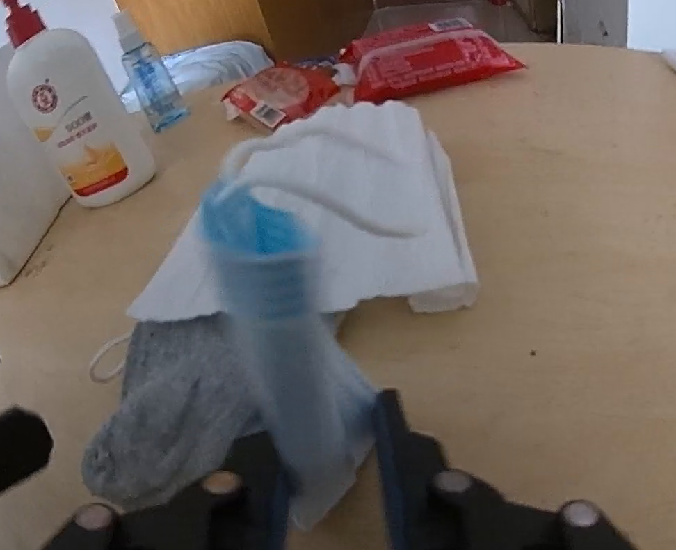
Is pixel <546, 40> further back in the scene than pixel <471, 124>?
Yes
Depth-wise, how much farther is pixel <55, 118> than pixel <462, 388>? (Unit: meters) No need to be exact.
0.10 m
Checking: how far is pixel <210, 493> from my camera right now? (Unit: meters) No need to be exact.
0.07 m
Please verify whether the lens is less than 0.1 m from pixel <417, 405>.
No
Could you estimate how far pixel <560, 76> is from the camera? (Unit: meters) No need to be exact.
0.26 m
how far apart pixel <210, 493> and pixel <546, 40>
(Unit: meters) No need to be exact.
2.86 m
